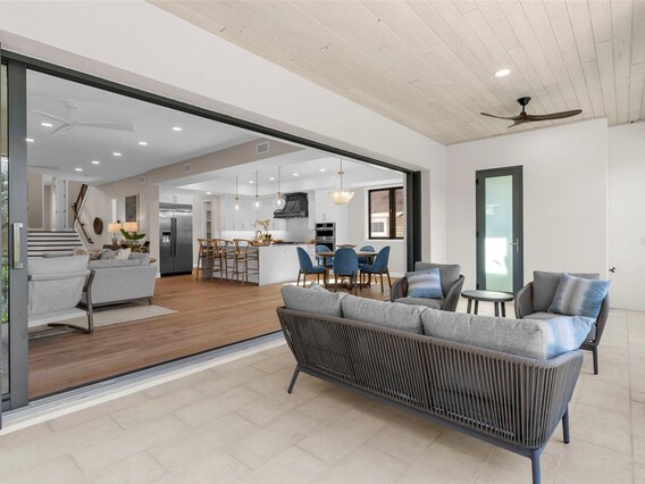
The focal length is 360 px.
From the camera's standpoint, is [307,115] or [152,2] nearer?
[152,2]

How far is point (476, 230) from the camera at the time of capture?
246 inches

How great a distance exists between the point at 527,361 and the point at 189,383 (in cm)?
232

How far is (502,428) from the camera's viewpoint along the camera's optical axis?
66.1 inches

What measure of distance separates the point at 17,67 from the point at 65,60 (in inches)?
10.0

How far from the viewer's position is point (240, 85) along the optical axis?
3055 millimetres

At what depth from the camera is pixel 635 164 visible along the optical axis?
5383 mm

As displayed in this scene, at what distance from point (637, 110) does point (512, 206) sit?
6.35 feet

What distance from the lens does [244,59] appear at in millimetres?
3103

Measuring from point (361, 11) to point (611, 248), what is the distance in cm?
543

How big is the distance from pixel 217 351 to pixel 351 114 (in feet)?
9.98

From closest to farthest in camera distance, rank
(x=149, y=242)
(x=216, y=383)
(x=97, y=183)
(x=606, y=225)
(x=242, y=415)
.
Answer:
(x=242, y=415) → (x=216, y=383) → (x=606, y=225) → (x=149, y=242) → (x=97, y=183)

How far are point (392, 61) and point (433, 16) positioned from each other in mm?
719

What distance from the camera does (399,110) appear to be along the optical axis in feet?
15.3

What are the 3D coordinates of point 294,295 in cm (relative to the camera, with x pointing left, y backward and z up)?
(20, -250, -38)

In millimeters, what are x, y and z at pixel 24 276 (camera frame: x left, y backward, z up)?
(1791, -2125, -208)

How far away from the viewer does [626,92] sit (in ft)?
13.8

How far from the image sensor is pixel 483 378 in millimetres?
1679

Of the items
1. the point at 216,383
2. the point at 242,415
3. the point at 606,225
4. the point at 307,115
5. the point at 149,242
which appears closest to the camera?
the point at 242,415

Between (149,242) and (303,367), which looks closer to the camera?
(303,367)

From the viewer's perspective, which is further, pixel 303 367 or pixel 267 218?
pixel 267 218

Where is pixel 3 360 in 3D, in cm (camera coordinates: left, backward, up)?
(194, -215, -72)

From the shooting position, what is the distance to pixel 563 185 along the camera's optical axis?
5.48 m
